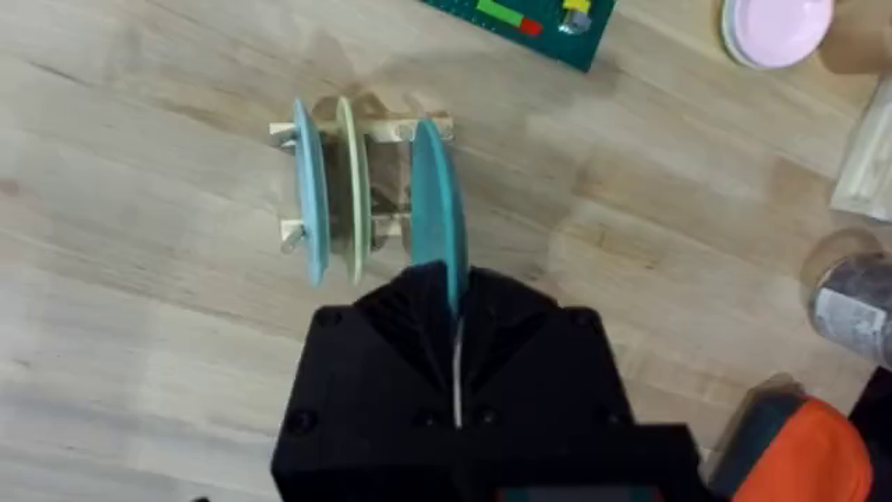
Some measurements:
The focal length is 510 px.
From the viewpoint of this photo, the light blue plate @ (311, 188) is 26.1 cm away.
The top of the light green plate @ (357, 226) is 12.1 cm above the table.
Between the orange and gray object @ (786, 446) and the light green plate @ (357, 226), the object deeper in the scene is the orange and gray object.
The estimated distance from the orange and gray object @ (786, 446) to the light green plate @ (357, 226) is 43.7 cm.
